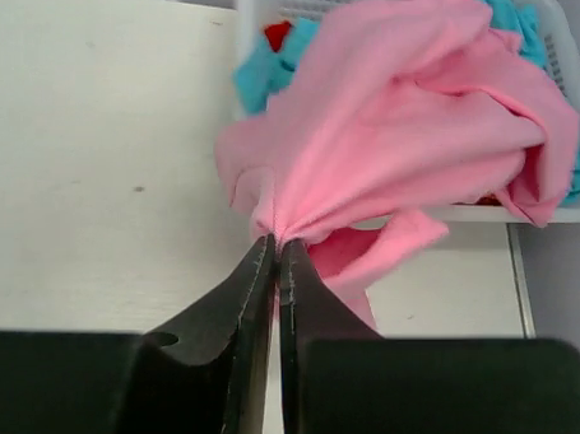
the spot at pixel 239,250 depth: 18.5 in.
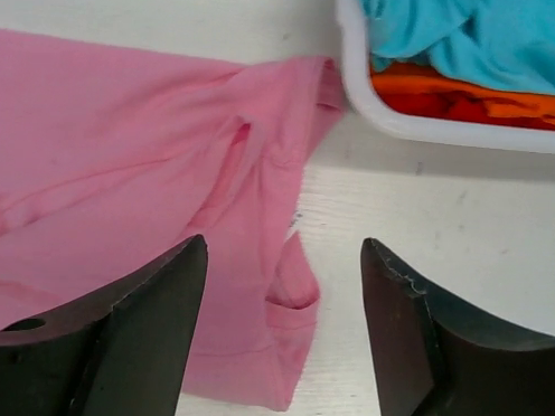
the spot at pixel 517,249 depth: 14.3 in.
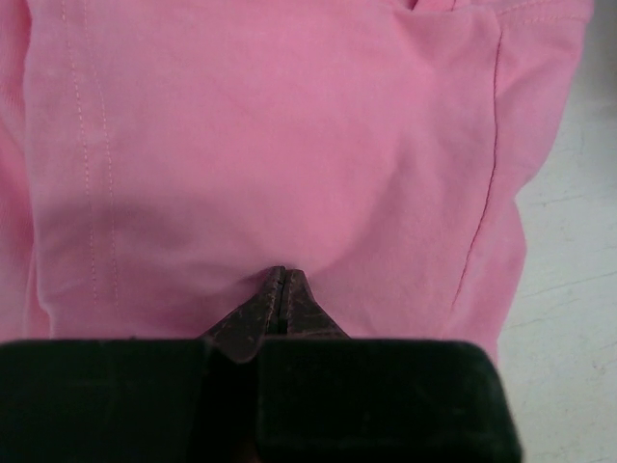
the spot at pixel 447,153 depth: 6.4 in.
